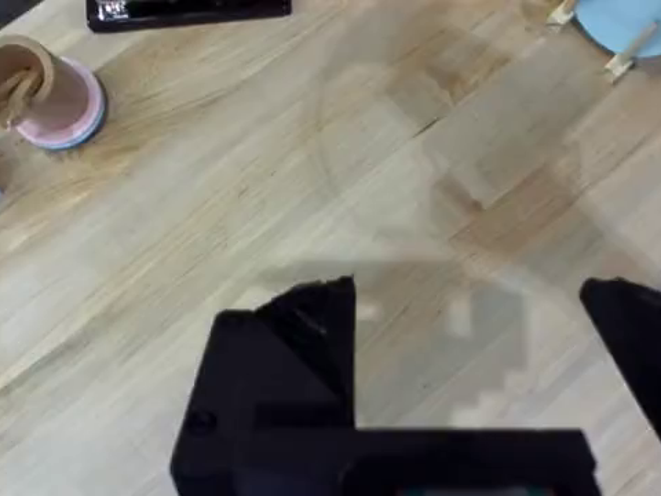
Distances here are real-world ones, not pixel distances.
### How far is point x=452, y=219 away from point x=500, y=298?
80 millimeters.

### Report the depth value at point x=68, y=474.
418 millimeters.

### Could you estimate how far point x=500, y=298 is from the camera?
425 millimeters.

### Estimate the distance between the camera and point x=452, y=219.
437 millimeters.

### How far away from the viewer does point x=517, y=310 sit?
423 millimeters.

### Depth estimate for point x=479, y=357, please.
419 millimeters.

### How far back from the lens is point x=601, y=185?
436 millimeters.

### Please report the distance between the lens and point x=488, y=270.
429 millimeters.

